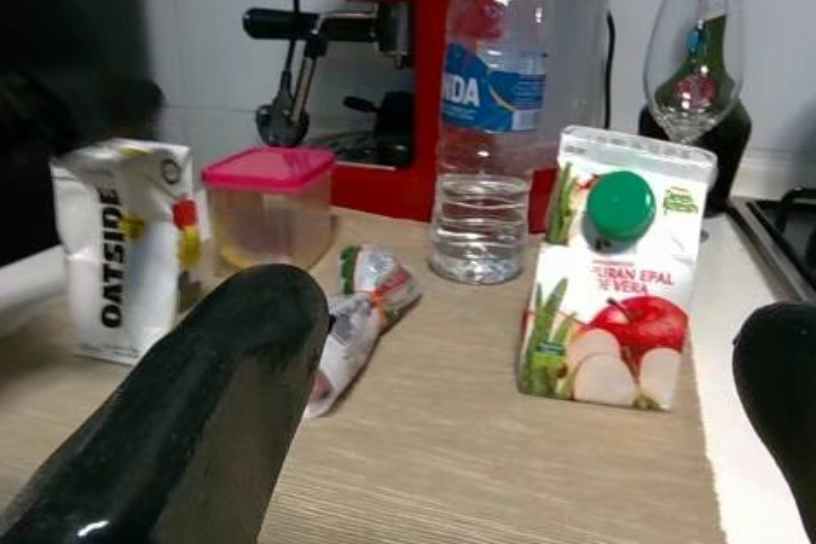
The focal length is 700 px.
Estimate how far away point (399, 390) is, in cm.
31.0
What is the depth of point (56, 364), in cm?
31.2
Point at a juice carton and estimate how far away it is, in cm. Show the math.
Position in the image: (612, 274)
Edge pixels: (591, 402), (640, 137)
Apparent span = sqrt((640 - 591)**2 + (402 - 137)**2) = 269 px
Real span ~ 11.7 cm
Distance from the camera = focal length * real span / apparent span = 700 * 11.7 / 269 = 30.4 cm
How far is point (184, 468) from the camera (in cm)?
6.1
